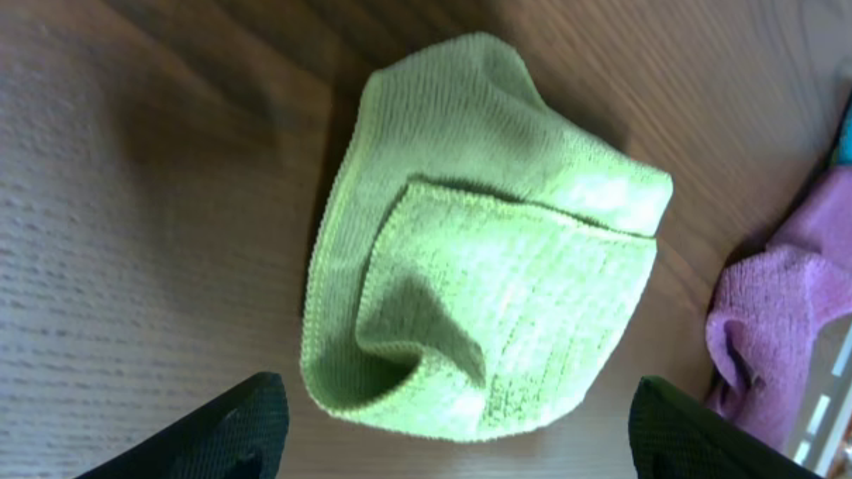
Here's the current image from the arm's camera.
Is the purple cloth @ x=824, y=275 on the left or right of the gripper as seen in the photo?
right
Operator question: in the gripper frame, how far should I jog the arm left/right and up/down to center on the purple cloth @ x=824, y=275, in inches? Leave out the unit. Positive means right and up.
[12.3, -5.0]
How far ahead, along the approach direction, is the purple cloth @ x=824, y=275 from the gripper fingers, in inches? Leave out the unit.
10.2
